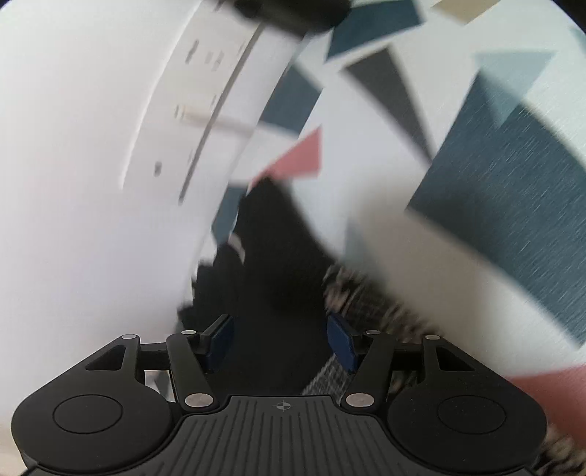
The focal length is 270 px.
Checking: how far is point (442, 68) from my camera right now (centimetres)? 12.2 centimeters
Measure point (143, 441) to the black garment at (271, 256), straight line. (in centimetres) 21.1 centimeters
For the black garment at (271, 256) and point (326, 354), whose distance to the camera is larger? The black garment at (271, 256)
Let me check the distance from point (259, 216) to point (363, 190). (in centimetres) 12.6 centimeters
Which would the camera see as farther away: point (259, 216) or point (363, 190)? Point (259, 216)
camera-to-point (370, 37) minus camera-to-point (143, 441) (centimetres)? 13.3 centimeters
